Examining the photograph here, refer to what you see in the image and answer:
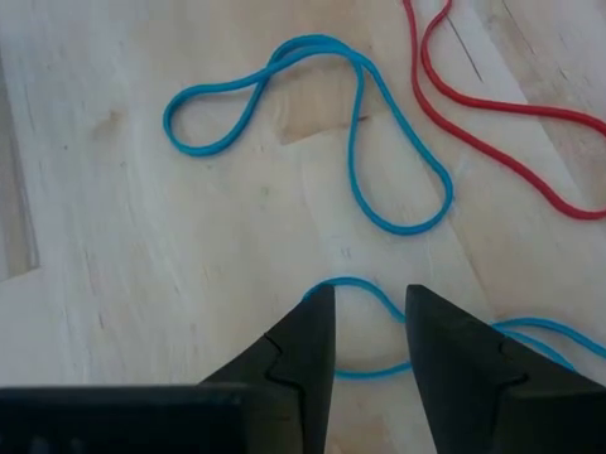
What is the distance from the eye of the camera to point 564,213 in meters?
0.128

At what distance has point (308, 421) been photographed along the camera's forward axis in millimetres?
64

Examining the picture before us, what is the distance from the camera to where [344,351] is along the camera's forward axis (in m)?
0.123

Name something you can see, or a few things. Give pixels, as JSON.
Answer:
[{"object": "red band", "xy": [520, 139]}, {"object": "blue band", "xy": [357, 124]}]

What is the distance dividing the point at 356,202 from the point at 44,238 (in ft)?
0.341

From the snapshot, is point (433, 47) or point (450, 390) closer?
point (450, 390)

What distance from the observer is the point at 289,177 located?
14.0 centimetres

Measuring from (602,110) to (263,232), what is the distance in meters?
0.128

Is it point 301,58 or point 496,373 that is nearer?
point 496,373

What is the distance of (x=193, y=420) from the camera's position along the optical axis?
0.036 meters

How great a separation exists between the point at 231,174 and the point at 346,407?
83 mm

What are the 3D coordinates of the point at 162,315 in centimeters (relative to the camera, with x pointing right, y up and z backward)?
(-4.3, -2.8, -13.0)

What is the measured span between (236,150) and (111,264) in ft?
0.182

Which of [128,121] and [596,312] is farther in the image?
[128,121]

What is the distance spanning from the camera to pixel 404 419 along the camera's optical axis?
0.116 meters

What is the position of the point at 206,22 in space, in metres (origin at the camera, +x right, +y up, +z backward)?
(-0.037, 0.080, -0.162)

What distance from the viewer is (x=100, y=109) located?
0.154 metres

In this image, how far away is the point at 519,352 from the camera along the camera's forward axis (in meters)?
0.065
